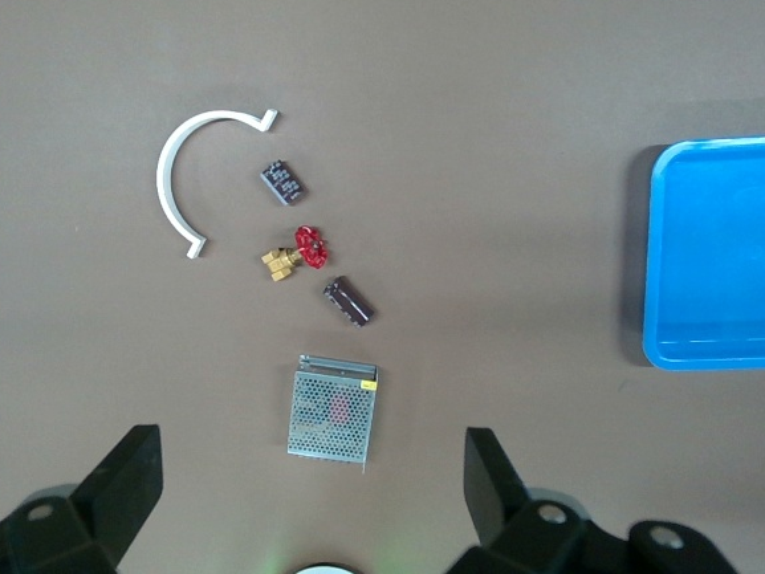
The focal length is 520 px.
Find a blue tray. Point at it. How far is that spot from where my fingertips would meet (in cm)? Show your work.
Where the fingertips would meet: at (312, 455), depth ≈ 16.4 cm
Blue tray: at (704, 298), depth ≈ 60.6 cm
Forward = object depth - fingertip depth = 60.6 - 16.4 = 44.2 cm
Right of the fingertips ≈ 43.8 cm
Down from the fingertips ≈ -1.8 cm
Distance = sqrt(forward^2 + right^2 + down^2) = sqrt(44.2^2 + 43.8^2 + (-1.8)^2) = 62.3 cm
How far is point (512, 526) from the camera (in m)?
0.104
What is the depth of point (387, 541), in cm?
68.9
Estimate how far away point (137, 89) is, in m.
0.602
